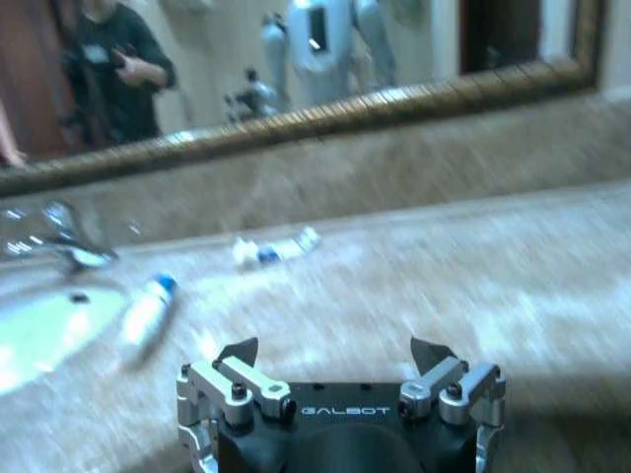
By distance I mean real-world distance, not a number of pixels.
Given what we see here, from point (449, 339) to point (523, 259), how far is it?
18.3 cm

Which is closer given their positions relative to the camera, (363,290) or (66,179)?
(363,290)

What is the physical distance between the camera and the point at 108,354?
1.377 ft

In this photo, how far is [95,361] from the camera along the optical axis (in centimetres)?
41.0

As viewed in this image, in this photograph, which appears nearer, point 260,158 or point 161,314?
point 161,314

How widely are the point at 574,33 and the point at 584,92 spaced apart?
77 mm

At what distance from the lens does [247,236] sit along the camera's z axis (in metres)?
0.70

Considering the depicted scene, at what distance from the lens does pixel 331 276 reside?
489 millimetres

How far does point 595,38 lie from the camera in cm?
54.0

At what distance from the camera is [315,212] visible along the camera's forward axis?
67.8 cm

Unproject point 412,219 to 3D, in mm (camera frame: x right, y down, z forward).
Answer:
(183, -36, 617)

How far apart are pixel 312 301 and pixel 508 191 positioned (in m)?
0.43

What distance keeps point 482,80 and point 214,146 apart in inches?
20.36

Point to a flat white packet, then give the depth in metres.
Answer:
(277, 247), 0.609 metres

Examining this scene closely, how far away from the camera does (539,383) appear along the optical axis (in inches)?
10.96

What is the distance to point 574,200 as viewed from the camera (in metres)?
0.56

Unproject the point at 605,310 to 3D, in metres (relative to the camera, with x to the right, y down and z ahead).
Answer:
(0.297, 0.051, 0.328)

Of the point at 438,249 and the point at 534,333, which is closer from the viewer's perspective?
the point at 534,333
